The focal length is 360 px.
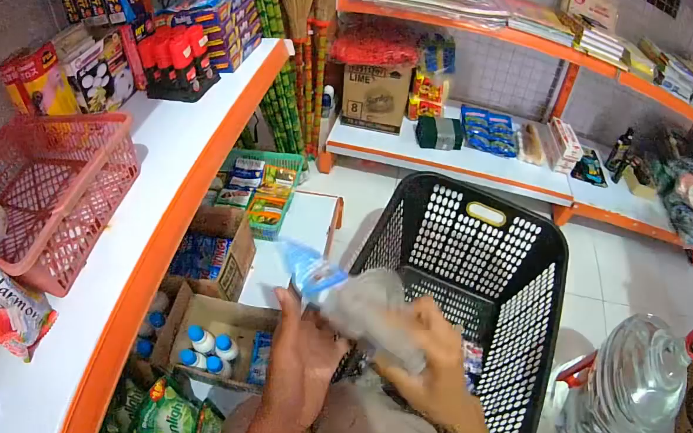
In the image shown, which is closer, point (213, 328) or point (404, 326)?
point (404, 326)

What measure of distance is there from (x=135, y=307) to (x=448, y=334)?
0.297 metres

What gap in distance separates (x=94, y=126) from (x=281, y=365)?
0.378 metres

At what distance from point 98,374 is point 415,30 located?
1298mm

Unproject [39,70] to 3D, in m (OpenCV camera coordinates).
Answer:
(-0.402, -0.192, 0.319)

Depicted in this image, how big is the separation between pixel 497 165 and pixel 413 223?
0.434m

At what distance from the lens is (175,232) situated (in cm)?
36.5

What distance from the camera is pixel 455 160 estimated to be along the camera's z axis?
1115mm

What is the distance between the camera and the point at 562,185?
1.110m

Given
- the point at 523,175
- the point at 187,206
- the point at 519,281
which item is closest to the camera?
the point at 187,206

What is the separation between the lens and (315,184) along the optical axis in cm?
125.4

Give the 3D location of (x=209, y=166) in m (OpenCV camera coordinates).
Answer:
(-0.171, -0.062, 0.425)

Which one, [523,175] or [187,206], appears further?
[523,175]

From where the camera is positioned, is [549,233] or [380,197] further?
[380,197]

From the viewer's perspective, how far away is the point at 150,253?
0.325 meters

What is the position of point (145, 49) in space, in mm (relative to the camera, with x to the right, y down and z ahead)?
(-317, -269, 467)

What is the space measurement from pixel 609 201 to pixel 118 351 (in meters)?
1.490

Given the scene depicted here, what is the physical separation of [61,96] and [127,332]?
35.6 cm

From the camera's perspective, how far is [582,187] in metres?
1.119

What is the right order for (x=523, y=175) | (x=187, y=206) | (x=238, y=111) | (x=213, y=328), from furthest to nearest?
(x=523, y=175), (x=213, y=328), (x=238, y=111), (x=187, y=206)

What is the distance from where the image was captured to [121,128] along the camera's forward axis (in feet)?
1.050

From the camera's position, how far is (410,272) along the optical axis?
1044mm

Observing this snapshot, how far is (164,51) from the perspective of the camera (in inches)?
17.51
